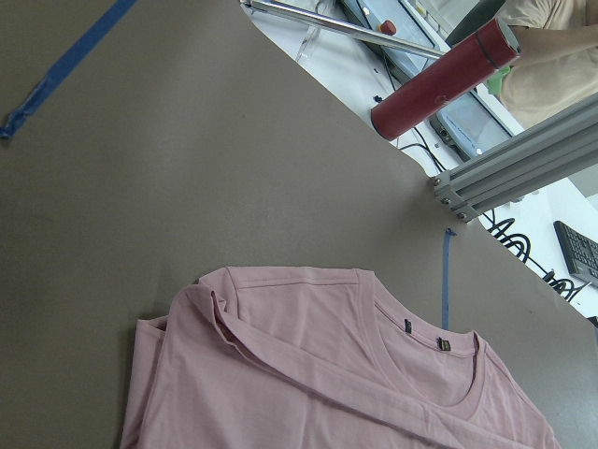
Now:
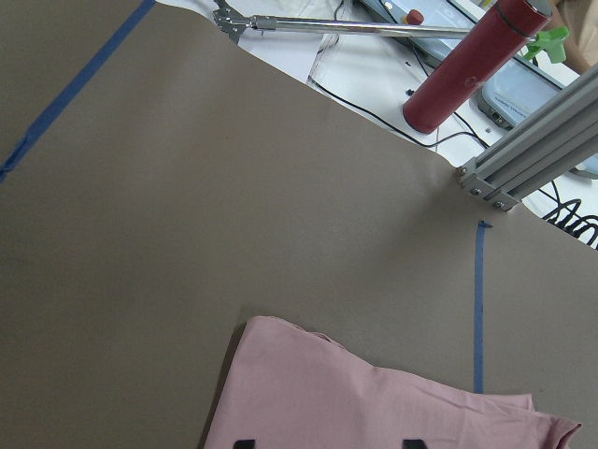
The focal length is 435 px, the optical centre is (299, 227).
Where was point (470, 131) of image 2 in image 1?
[423, 144]
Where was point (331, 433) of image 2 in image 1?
[336, 414]
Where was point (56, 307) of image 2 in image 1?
[84, 272]
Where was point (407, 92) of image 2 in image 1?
[375, 98]
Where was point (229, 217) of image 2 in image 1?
[247, 197]
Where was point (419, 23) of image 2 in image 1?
[391, 34]
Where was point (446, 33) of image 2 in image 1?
[414, 48]
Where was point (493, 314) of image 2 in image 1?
[456, 313]
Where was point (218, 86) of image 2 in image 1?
[234, 61]
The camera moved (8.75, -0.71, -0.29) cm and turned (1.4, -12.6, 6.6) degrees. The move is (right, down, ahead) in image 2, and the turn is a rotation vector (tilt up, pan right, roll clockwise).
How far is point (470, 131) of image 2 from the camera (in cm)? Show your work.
In image 1: (423, 144)
Lens distortion: small
With the camera's turn undone = (423, 144) rotated by (-1.4, 12.6, -6.6) degrees = (523, 127)
Disparity in x = 523 - 470 = 53 px
Pixels from centre = 523 - 299 = 224 px
Depth = (focal length * move right - pixels from centre * move ahead) / disparity = (435 * 8.75 - 224 * (-0.29)) / 53 = (3806.25 - (-64.96)) / 53 = 3871.21 / 53 = 73.0 cm
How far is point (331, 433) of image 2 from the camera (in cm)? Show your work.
In image 1: (336, 414)
Lens distortion: small
With the camera's turn undone = (336, 414) rotated by (-1.4, 12.6, -6.6) degrees = (460, 425)
Disparity in x = 460 - 331 = 129 px
Pixels from centre = 460 - 299 = 161 px
Depth = (focal length * move right - pixels from centre * move ahead) / disparity = (435 * 8.75 - 161 * (-0.29)) / 129 = (3806.25 - (-46.69)) / 129 = 3852.94 / 129 = 29.9 cm
